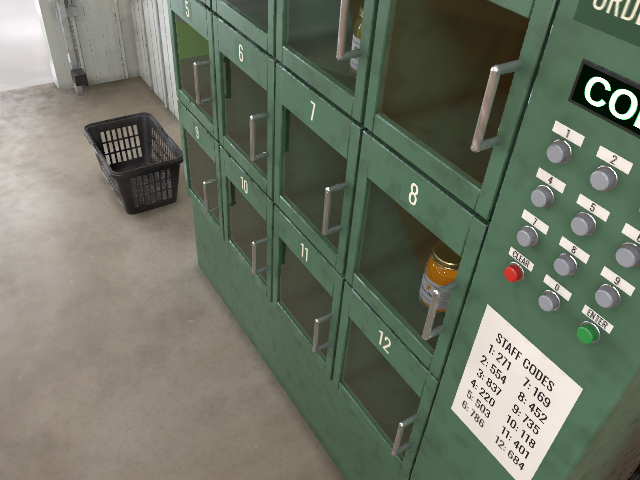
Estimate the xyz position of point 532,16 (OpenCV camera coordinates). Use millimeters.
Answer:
(233, -245, 649)

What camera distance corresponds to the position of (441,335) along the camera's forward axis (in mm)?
984

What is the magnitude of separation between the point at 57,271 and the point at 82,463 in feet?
2.649

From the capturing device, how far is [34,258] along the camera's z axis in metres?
2.211

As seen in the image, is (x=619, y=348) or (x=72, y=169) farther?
(x=72, y=169)

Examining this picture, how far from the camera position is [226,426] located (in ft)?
5.649

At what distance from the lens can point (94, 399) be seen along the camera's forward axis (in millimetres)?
1764

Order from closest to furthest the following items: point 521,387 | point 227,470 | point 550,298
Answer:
point 550,298 < point 521,387 < point 227,470

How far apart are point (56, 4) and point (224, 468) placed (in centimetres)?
244.4

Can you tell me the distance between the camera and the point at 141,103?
317.8 cm

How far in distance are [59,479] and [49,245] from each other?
994mm

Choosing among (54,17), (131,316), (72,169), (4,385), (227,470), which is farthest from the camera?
(54,17)

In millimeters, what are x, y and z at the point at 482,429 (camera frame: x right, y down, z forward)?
(264, 308, 963)

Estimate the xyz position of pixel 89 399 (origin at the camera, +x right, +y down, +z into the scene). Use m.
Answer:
(-0.686, 0.475, 1.763)

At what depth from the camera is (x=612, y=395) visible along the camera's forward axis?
28.10 inches

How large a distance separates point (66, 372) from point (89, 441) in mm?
269

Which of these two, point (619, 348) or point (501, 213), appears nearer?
point (619, 348)

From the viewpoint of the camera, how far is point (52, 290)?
209.2cm

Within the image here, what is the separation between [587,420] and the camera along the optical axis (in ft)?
2.497

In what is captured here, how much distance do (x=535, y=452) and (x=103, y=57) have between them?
311.4cm

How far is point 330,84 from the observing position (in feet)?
3.401

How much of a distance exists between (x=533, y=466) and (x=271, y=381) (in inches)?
42.66

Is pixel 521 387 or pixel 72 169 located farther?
pixel 72 169
